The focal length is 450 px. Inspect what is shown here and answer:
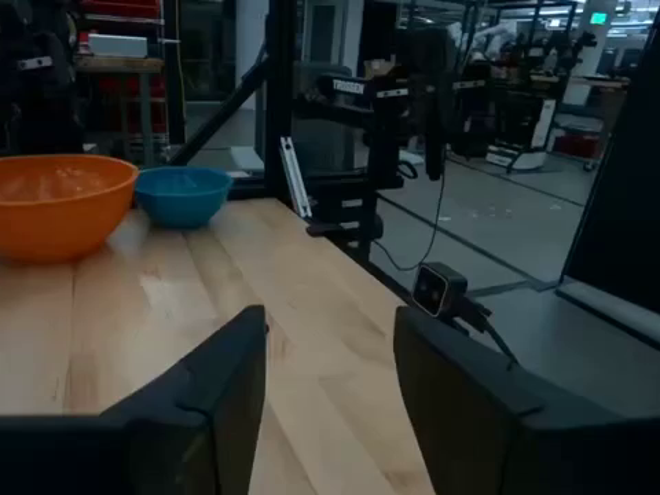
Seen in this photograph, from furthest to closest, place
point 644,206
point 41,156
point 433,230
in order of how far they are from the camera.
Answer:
point 433,230
point 644,206
point 41,156

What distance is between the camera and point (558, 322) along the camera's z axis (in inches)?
83.76

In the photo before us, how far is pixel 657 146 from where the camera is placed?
76.01 inches

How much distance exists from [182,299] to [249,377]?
0.409 m

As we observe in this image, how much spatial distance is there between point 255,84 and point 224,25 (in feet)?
16.092

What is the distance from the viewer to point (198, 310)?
44.5cm

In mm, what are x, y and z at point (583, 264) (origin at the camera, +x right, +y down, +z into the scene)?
(1251, 86, 2280)

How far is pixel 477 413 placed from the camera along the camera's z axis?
70 millimetres

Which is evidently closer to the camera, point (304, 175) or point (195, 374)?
point (195, 374)

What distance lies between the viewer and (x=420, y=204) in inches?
136.66

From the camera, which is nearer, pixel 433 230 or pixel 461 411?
pixel 461 411

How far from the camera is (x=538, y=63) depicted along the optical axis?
425.9 centimetres

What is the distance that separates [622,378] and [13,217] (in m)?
2.063

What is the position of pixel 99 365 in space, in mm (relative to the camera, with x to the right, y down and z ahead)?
(-192, 98, 355)

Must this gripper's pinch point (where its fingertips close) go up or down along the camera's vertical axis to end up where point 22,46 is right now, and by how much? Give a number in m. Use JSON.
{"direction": "up", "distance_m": 0.239}

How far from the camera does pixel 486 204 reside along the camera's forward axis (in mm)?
3652

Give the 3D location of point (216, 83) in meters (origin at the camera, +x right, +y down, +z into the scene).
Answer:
(-1.333, -1.918, 5.128)

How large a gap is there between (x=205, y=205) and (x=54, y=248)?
0.641 ft

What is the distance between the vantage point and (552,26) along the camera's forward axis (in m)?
4.160

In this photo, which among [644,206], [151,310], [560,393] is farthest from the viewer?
[644,206]

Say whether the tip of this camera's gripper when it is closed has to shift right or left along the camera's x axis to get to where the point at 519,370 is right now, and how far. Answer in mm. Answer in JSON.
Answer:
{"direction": "right", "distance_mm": 28}

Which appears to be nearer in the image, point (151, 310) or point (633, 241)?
point (151, 310)

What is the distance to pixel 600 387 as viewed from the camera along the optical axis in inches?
68.21

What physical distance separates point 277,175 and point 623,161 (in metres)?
1.892

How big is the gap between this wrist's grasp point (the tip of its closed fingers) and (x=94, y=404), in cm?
28.9

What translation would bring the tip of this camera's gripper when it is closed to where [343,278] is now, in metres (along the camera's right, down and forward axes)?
(0.012, 0.017, 0.427)

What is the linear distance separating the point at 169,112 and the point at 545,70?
3468 mm
